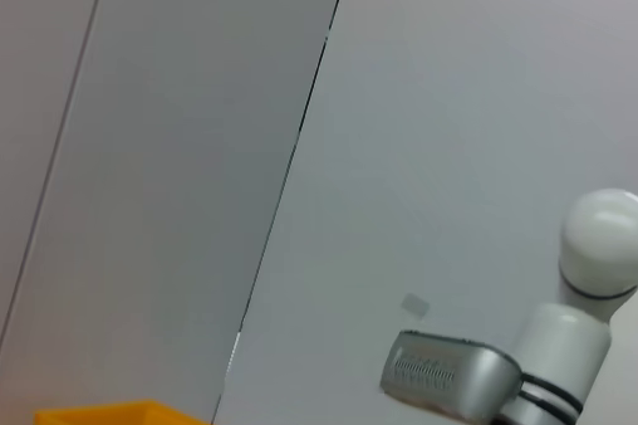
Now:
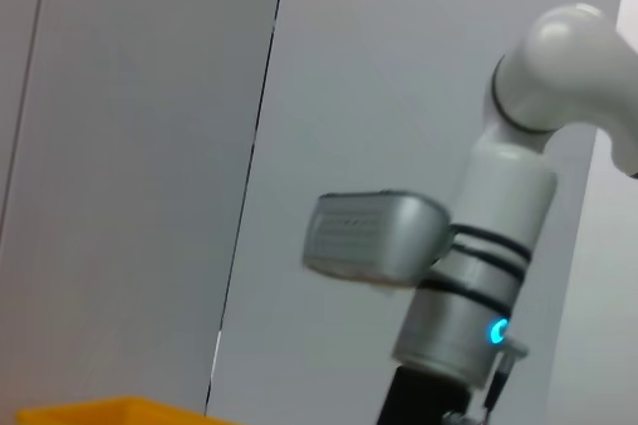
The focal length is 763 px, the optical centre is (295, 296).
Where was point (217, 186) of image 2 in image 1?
[256, 184]
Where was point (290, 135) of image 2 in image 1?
[336, 138]
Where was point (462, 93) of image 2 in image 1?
[523, 116]
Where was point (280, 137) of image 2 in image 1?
[326, 140]
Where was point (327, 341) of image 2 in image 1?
[350, 356]
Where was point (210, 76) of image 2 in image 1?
[263, 69]
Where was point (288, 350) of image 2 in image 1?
[308, 360]
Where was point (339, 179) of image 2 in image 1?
[383, 190]
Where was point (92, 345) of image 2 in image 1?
[113, 340]
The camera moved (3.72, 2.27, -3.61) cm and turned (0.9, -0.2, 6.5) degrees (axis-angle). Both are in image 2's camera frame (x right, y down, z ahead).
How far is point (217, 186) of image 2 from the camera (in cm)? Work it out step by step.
Same point in image 1: (256, 184)
Lens distortion: small
Without the rotation = (256, 184) rotated by (-0.9, 0.2, -6.5) degrees = (247, 201)
Disparity in x = 247 − 217 = 30 px
Pixels from centre = 247 − 295 = -48 px
Depth = (focal length × move right − pixels from centre × move ahead) ÷ disparity = (763 × 3.72 − (-48) × (-3.61)) ÷ 30 = (2838.36 − 173.28) ÷ 30 = 2665.08 ÷ 30 = 88.8 cm
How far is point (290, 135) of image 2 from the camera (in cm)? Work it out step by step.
Same point in image 1: (336, 138)
Lens distortion: small
Without the rotation = (336, 138) rotated by (-0.9, 0.2, -6.5) degrees = (321, 147)
Disparity in x = 321 − 290 = 31 px
Pixels from centre = 321 − 295 = 26 px
Depth = (focal length × move right − pixels from centre × move ahead) ÷ disparity = (763 × 3.72 − 26 × (-3.61)) ÷ 31 = (2838.36 − (-93.86)) ÷ 31 = 2932.22 ÷ 31 = 94.6 cm
